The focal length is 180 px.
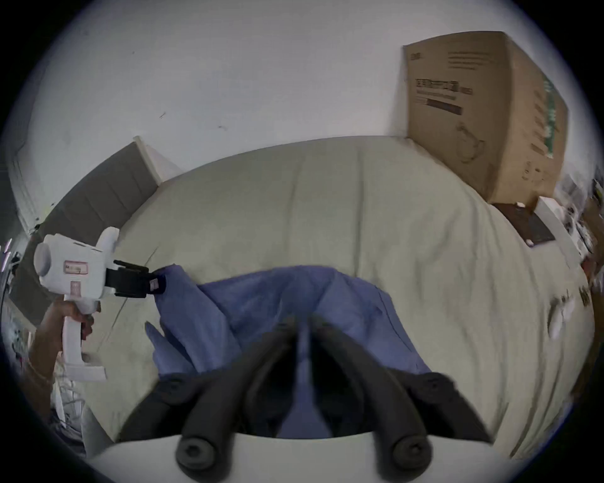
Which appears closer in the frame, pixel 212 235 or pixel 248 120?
pixel 212 235

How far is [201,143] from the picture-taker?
30.54 inches

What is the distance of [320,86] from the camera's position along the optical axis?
0.591 m

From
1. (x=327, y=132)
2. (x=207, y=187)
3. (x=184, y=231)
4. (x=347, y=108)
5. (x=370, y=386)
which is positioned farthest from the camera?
(x=327, y=132)

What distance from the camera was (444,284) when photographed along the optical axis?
19.7 cm

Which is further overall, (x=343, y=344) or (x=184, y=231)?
(x=184, y=231)

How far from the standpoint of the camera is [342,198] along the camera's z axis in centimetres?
37.2

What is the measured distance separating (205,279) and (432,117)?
88.5 cm

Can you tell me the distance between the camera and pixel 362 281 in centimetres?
21.8

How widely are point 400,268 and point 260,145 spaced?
85.4cm

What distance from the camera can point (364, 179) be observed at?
16.46 inches

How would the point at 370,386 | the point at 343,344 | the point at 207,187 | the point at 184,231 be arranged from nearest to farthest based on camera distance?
the point at 370,386, the point at 343,344, the point at 184,231, the point at 207,187

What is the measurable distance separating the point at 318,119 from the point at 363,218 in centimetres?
65.9

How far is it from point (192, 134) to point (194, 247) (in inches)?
30.94

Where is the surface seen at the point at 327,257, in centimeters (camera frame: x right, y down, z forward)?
(3.9, 2.4, 27.2)

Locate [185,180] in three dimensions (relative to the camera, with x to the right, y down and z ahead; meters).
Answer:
(-0.601, -0.319, 0.762)

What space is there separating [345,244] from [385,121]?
78.5 centimetres

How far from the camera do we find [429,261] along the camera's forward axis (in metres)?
0.228

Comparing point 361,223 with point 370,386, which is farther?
point 361,223

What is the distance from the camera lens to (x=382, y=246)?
265 millimetres

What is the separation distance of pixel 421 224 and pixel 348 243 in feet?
0.487

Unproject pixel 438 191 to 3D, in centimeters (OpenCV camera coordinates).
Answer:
(33.4, -12.3, 34.5)

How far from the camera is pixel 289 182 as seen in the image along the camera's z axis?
0.468 meters
